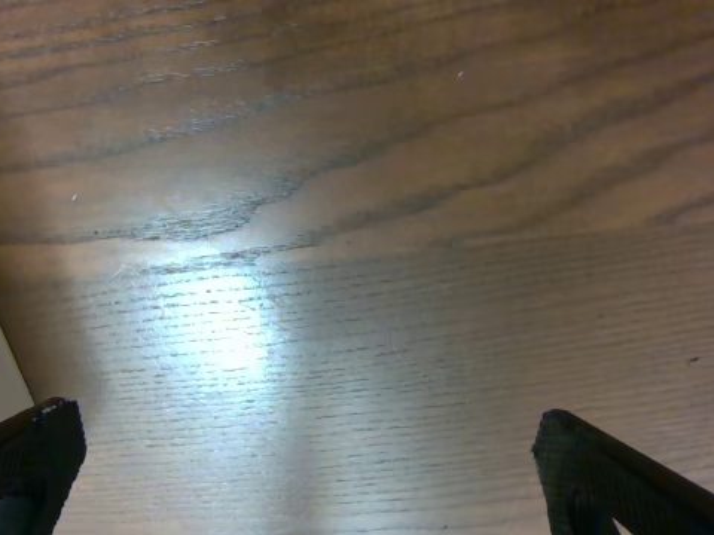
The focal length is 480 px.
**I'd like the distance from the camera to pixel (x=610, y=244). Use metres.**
0.19

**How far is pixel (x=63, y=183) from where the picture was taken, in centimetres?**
16

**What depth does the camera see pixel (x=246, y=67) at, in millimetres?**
151

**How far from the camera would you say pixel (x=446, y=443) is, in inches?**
9

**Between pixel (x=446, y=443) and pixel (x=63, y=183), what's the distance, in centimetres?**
20

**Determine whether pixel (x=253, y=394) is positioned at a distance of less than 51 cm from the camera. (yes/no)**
yes

